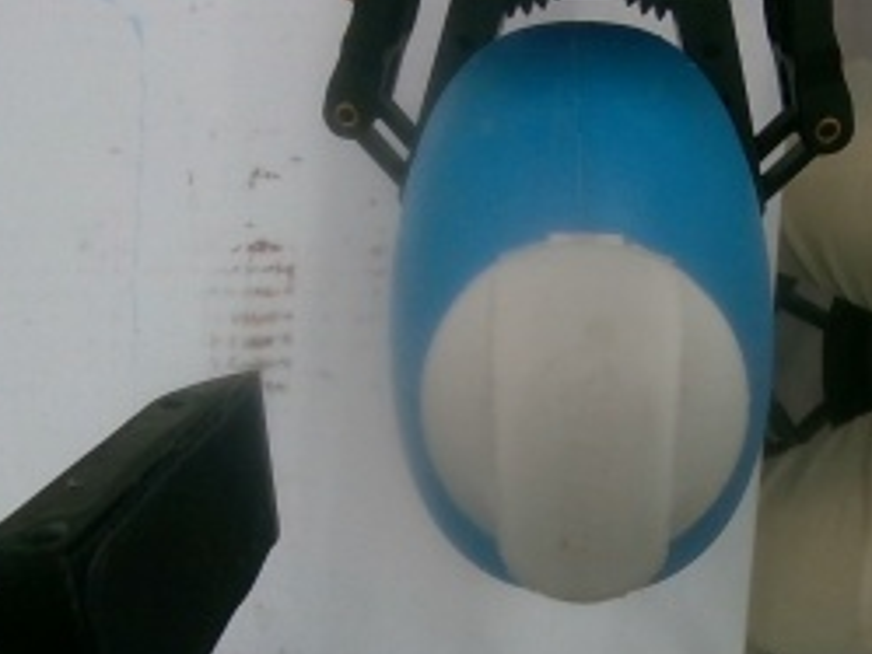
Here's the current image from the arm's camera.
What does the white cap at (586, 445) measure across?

0.037 meters

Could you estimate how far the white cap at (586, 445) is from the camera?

0.079 meters

